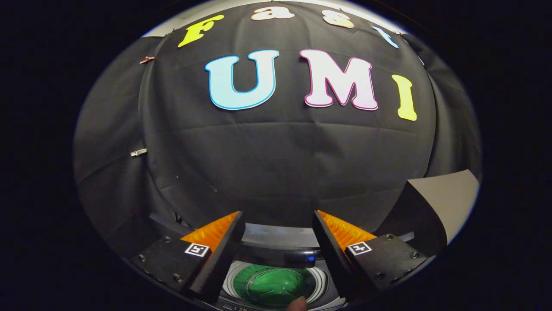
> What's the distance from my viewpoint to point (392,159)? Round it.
56 cm.
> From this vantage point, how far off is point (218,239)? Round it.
9 cm.
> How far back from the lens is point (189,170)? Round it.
64 cm.
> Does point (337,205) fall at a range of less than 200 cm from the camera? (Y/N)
Y.
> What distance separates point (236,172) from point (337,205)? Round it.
54 cm.
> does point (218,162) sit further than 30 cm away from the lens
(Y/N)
Y.
